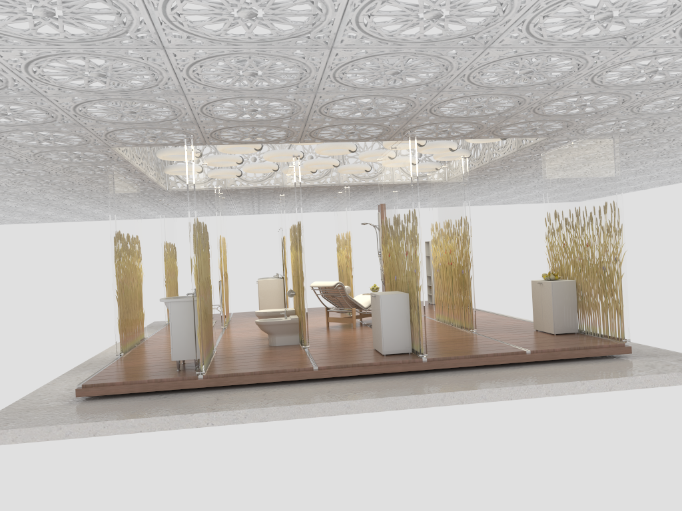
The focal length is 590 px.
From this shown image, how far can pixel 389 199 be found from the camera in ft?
25.9

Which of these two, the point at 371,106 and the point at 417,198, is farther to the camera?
the point at 417,198

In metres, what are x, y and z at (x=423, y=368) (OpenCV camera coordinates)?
(0.94, 1.28, 6.68)

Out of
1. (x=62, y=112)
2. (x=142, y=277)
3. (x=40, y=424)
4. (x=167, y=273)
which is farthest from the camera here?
(x=167, y=273)

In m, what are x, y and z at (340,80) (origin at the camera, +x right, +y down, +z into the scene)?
(0.00, -1.57, 5.30)

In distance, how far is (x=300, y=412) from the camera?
556 centimetres

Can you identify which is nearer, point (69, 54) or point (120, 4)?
point (120, 4)

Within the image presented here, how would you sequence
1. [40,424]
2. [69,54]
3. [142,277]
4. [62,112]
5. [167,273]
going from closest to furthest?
[69,54]
[40,424]
[62,112]
[142,277]
[167,273]

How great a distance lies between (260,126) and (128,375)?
10.6 ft

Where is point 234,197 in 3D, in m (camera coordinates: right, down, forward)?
(-2.60, -1.42, 14.35)

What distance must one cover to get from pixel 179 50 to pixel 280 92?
1349 millimetres

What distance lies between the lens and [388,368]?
6.62 metres

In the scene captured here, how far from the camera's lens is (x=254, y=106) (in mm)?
6059

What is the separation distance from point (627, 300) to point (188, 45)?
18.7 ft

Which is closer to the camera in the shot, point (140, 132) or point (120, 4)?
point (120, 4)

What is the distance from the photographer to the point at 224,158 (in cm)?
1035

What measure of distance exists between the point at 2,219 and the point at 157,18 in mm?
16113

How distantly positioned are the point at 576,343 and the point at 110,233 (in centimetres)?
622

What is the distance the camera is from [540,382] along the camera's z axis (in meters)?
5.99

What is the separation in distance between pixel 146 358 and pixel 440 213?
5096 mm

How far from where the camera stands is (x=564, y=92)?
6128 mm

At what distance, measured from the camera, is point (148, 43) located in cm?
420

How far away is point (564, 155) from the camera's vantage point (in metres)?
8.20
